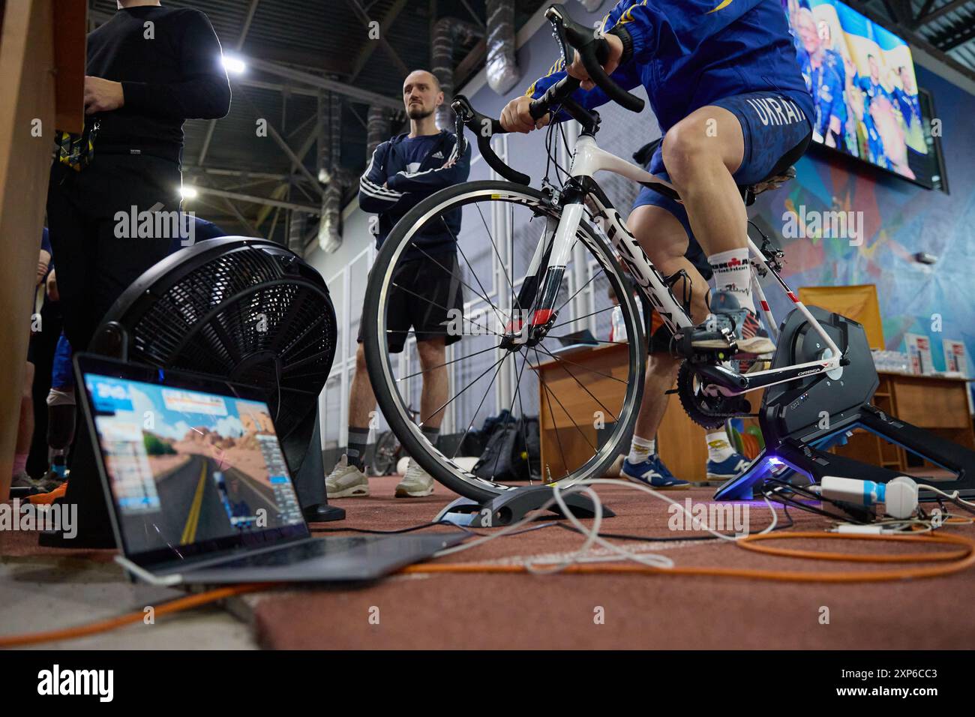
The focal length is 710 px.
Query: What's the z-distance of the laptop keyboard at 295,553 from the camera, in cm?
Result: 88.4 cm
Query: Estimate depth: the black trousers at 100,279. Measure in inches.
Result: 61.6 in
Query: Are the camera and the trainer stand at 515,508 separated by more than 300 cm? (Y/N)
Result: N
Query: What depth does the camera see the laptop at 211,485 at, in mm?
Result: 914 mm
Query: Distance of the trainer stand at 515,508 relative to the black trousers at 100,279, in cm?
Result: 105.4 cm
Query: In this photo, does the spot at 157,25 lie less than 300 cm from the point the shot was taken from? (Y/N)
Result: Y
